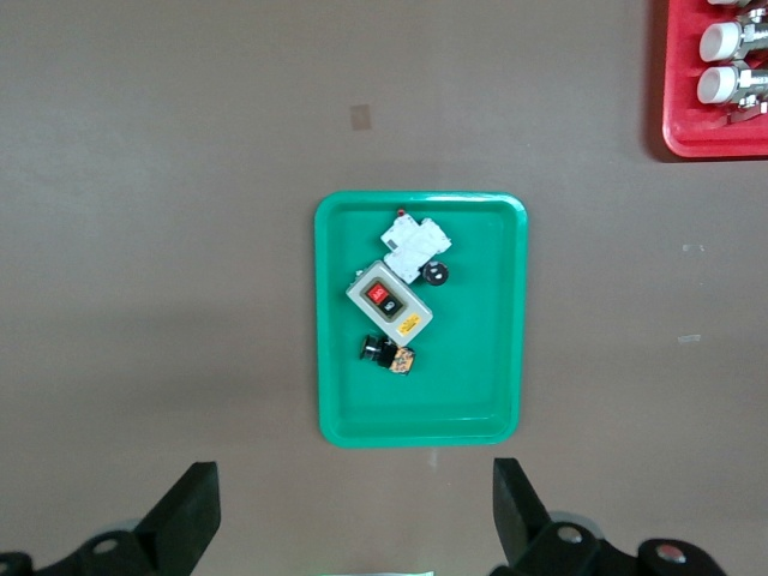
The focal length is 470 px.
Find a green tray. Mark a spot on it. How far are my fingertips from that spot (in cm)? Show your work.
Where the fingertips would meet: at (358, 469), depth ≈ 16.4 cm
Green tray: at (457, 396), depth ≈ 63.3 cm
Ahead = object depth - fingertip depth = 63.3 - 16.4 = 46.9 cm
Right of the fingertips ≈ 10.6 cm
Down from the fingertips ≈ 7.8 cm
Total distance = √(ahead² + right² + down²) = √(46.9² + 10.6² + 7.8²) = 48.7 cm
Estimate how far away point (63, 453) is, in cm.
61.3
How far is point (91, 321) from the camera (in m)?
0.588
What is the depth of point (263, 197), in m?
0.577
